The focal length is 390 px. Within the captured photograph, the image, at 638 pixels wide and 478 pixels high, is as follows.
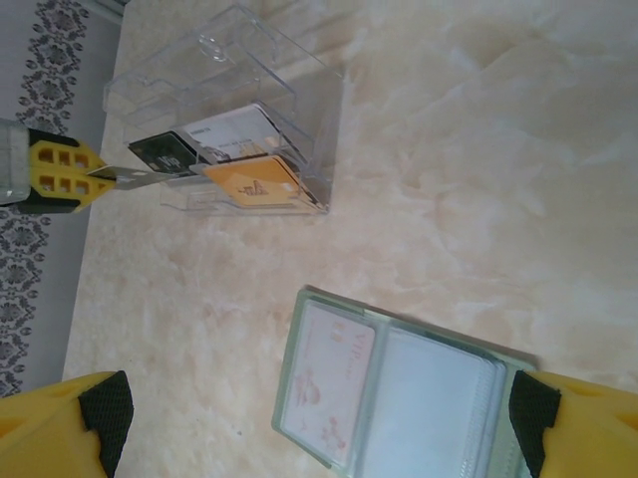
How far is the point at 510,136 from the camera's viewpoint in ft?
0.671

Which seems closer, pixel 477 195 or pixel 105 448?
pixel 105 448

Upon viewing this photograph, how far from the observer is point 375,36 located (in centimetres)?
27.5

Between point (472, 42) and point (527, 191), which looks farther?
point (472, 42)

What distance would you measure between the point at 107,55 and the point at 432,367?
2.473 ft

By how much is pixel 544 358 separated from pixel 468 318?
40 millimetres

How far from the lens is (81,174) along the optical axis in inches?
11.21

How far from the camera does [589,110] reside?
182mm

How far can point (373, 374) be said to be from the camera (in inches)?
9.11

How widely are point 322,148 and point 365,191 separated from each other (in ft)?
0.184

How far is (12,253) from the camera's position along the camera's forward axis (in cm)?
60.1

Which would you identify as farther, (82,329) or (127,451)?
(82,329)

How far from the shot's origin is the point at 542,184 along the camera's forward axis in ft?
0.627

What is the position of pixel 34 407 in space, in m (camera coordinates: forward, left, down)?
(0.072, 0.053, 0.031)

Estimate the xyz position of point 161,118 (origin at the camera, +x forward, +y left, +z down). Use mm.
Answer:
(485, 196, -156)

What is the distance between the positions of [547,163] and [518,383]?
140 mm

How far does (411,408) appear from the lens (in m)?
0.212
